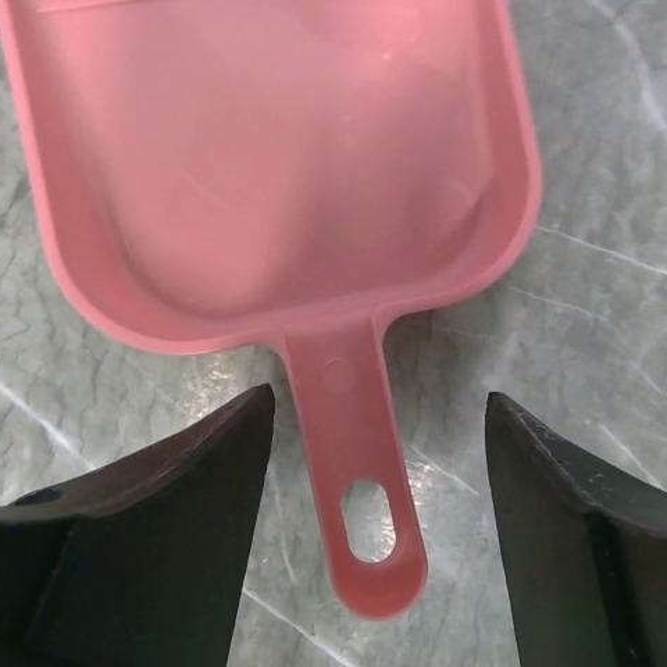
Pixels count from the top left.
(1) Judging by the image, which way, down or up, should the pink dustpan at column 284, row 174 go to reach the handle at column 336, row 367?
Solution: Down.
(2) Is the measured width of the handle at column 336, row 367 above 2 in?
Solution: No.
